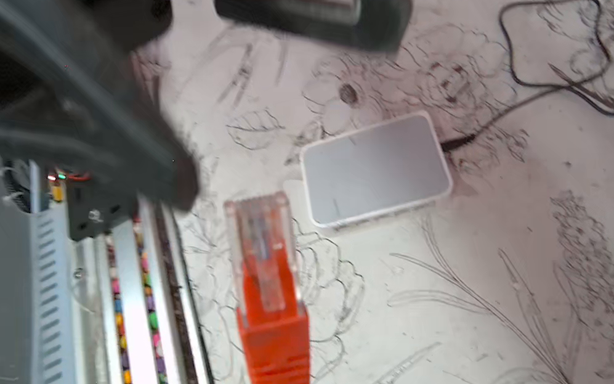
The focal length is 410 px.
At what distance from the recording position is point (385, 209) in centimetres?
30.2

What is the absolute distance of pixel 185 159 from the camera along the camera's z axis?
0.210ft

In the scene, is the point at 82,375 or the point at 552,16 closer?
the point at 82,375

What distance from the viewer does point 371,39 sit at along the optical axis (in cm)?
10.4

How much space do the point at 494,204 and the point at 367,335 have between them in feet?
0.410

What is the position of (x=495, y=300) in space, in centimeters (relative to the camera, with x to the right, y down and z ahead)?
(12.2, 6.6, 28.3)

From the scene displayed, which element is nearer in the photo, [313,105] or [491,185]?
[491,185]

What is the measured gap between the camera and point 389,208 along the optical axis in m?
0.302

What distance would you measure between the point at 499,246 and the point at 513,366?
7.1 centimetres

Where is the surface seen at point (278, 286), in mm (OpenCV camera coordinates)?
(-5, 16, 76)

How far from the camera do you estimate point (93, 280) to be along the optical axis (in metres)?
0.361

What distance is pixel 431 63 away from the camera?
0.366 metres

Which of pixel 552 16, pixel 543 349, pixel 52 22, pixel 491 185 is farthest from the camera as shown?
pixel 552 16

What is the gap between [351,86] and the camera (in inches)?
14.88

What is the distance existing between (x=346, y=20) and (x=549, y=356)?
246mm

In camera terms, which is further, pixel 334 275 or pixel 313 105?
pixel 313 105

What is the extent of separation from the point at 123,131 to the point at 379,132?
279 millimetres

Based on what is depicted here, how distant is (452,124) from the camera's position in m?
0.340

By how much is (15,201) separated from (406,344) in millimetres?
404

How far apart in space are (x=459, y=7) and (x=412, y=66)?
0.070m

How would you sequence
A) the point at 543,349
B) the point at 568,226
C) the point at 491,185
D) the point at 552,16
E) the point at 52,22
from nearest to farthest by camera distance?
the point at 52,22 < the point at 543,349 < the point at 568,226 < the point at 491,185 < the point at 552,16

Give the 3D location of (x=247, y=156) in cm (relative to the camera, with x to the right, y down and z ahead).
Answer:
(-5.5, -3.0, 37.5)

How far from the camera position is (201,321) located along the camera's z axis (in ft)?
1.071
